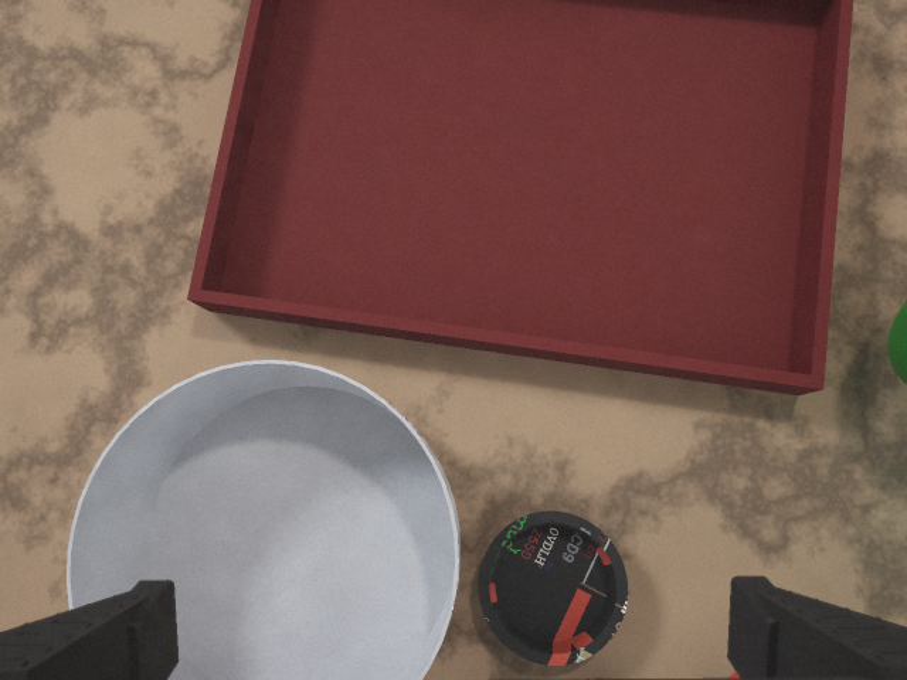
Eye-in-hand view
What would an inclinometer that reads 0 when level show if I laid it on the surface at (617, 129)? 0°
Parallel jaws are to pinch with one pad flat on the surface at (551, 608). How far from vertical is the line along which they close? 0°
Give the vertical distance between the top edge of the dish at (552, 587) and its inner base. 1 cm
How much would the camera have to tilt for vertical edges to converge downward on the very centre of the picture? 10°
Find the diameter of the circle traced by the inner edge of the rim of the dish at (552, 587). 5 cm
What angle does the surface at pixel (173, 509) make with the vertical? 90°
